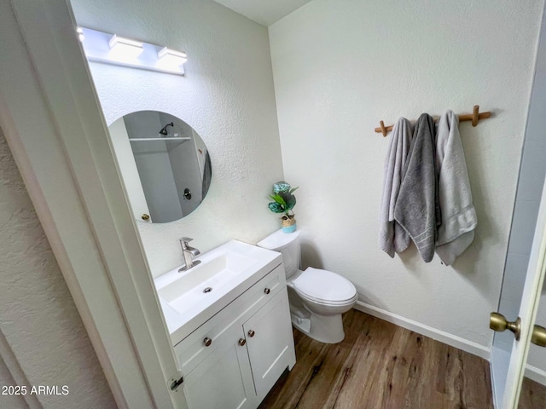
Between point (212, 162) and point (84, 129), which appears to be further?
point (212, 162)

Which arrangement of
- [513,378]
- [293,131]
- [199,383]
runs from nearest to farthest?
[513,378], [199,383], [293,131]

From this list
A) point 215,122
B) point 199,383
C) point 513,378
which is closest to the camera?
point 513,378

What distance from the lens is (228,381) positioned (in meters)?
1.07

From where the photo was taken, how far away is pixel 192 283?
1.31 meters

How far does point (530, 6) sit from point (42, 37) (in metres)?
1.70

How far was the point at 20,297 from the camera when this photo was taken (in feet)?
1.13

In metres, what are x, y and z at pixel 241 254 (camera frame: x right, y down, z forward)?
(-0.20, 0.32, 1.43)

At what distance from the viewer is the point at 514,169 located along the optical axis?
3.73 ft

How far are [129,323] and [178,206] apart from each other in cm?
101

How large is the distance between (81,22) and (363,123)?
155 cm

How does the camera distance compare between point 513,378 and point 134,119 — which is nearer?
point 513,378

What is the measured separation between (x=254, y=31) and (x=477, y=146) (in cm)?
162

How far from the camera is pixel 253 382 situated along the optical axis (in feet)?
3.98

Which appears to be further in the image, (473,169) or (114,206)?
(473,169)

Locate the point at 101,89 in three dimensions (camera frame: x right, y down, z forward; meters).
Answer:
(-0.80, -0.53, 1.04)

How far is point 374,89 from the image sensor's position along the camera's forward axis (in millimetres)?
1407

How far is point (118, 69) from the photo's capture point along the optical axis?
108 centimetres

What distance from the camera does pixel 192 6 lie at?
1.32 meters

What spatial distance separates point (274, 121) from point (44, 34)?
5.39 ft

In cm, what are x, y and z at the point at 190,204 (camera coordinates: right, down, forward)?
(-52, 0, 140)

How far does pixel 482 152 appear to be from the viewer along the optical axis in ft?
3.92

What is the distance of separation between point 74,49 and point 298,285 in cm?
160
